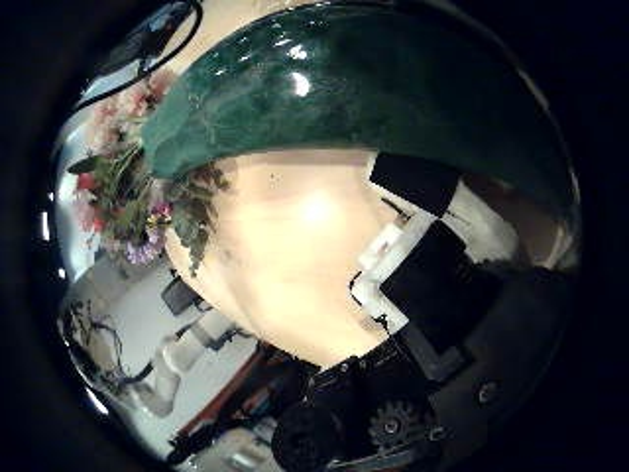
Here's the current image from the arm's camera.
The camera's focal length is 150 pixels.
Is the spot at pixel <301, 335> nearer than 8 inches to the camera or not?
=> yes
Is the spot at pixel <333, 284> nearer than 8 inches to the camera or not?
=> yes
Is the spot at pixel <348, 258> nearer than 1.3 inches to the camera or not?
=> no
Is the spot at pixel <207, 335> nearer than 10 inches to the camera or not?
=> no
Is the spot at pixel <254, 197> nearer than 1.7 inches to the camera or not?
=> no
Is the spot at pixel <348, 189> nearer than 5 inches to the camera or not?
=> yes
